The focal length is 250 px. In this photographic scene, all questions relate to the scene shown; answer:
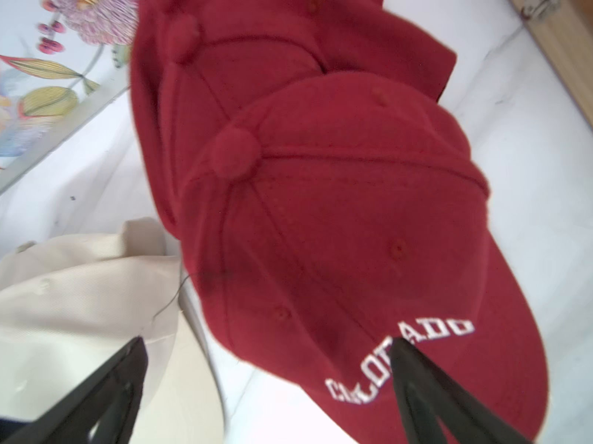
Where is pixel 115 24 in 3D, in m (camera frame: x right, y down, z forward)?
(-0.185, -0.188, 0.226)

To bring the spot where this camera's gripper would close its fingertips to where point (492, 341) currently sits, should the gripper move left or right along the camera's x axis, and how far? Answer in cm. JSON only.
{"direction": "right", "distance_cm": 12.2}

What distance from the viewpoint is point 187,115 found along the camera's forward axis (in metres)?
0.10

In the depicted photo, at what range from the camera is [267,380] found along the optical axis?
0.22m

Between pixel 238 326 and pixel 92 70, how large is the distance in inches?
12.71

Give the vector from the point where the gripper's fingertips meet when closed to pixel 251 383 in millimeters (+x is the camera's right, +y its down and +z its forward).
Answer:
(-30, 84, 123)

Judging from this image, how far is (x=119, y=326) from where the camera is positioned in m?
0.16

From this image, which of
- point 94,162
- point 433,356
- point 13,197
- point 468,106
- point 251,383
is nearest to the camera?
point 433,356

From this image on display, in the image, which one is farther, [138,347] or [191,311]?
[191,311]

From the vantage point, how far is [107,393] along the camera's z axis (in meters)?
0.07

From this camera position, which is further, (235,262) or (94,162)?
(94,162)

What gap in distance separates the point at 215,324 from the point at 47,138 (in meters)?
0.36

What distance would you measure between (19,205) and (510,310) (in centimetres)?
49.9

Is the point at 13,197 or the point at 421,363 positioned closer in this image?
the point at 421,363

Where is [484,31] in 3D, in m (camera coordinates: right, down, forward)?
(0.123, -0.118, 0.177)

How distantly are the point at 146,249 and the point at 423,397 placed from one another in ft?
0.64

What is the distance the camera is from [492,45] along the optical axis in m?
0.18

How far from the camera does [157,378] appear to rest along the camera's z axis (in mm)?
199

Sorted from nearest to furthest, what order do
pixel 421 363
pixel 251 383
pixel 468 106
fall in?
pixel 421 363 < pixel 468 106 < pixel 251 383

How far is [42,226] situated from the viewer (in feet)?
0.88

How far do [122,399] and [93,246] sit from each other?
0.13 m

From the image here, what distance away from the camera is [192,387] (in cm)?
21.2

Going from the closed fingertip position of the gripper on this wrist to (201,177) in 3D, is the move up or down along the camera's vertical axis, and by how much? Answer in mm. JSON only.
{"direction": "up", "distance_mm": 62}

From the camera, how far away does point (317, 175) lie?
0.09m

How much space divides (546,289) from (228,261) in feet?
0.65

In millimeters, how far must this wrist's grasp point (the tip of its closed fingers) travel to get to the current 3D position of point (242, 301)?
22

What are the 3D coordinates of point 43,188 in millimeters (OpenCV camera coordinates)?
(-311, -38, 268)
